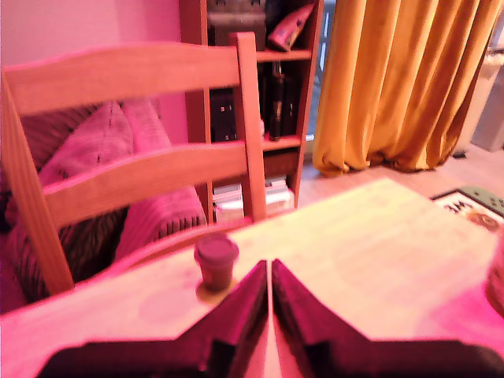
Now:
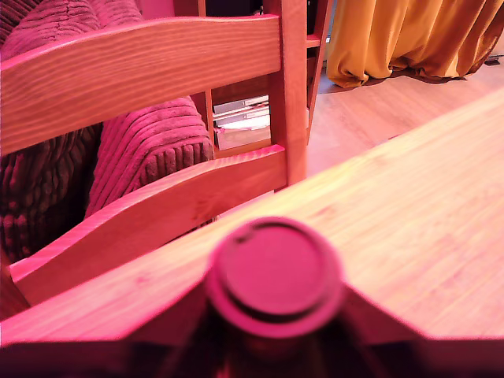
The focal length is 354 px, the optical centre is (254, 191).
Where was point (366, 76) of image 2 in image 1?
[347, 167]
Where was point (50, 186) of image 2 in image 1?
[89, 246]
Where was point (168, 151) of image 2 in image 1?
[175, 221]
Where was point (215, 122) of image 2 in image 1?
[214, 202]
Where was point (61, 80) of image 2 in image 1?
[122, 180]
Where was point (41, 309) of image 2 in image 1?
[122, 275]
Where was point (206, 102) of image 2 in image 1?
[208, 188]
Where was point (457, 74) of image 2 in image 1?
[427, 166]
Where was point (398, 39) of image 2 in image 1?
[371, 138]
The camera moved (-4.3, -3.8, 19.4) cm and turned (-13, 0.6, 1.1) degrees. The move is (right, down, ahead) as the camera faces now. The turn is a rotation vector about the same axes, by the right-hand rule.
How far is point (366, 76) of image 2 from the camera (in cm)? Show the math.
Match in image 1: (347, 167)
Lens distortion: small
With the camera's turn undone = (347, 167) rotated by (13, -0.6, -1.1) degrees = (346, 82)
Shift in x = 346 - 366 = -20 px
Pixels from centre = 346 - 254 = 92 px
Depth = (focal length · move right - pixels from centre · move ahead) / shift = (354 · (-4.3) - 92 · 19.4) / (-20) = (-1522.2 - 1784.8) / (-20) = -3307 / (-20) = 165.3 cm
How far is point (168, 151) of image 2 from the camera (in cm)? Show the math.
Match in image 1: (175, 221)
Lens distortion: small
With the camera's turn undone = (175, 221) rotated by (13, -0.6, -1.1) degrees = (170, 142)
Shift in y = 142 - 151 = -9 px, too small to triangulate
Depth by eye ≈ 39.9 cm
